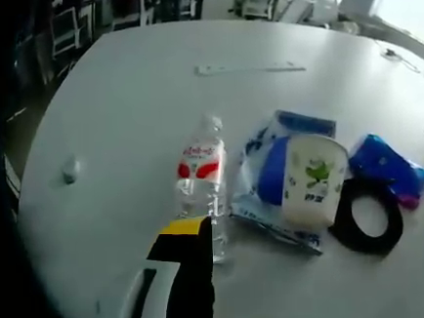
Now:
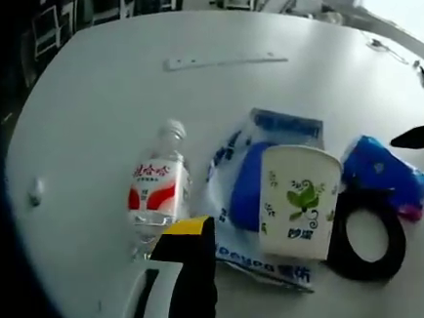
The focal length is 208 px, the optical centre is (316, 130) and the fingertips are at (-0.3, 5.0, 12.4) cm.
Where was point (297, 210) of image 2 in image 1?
[313, 180]
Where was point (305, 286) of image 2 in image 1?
[315, 248]
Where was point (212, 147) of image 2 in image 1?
[243, 140]
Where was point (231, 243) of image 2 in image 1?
[258, 211]
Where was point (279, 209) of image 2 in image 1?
[299, 180]
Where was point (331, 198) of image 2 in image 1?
[339, 175]
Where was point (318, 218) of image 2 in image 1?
[328, 188]
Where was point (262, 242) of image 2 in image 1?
[284, 206]
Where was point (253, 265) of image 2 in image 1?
[275, 227]
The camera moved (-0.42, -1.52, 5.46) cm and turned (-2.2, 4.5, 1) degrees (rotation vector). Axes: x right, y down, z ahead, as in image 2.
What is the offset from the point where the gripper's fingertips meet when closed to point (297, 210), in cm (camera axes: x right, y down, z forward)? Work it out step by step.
Same point in image 1: (313, 180)
Lens distortion: small
With the camera's turn undone = (313, 180) rotated by (2.2, -4.5, -1) degrees = (298, 172)
Parallax in y = 172 - 210 = -38 px
Pixels from centre = 172 - 130 = 42 px
Depth = (focal length * move down - pixels from centre * move ahead) / parallax = (208 * (-1.52) - 42 * 5.46) / (-38) = (-316.16 - 229.32) / (-38) = -545.48 / (-38) = 14.4 cm
Right of the camera ~ -1.4 cm
Down from the camera ~ 5.8 cm
From the fingertips = (right, down, depth) - fingertips = (-1.4, 5.8, 14.4) - (-0.3, 5.0, 12.4) = (-1.1, 0.8, 2.0) cm
Between the fingers? no
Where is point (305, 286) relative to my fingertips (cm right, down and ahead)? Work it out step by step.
Same point in image 1: (315, 248)
Lens distortion: too large to triangulate
Estimated depth ~ 13.4 cm
Right of the camera ~ -0.9 cm
Down from the camera ~ 12.7 cm
From the fingertips = (right, down, depth) - fingertips = (-0.9, 12.7, 13.4) - (-0.3, 5.0, 12.4) = (-0.6, 7.7, 1.0) cm
Between the fingers? no
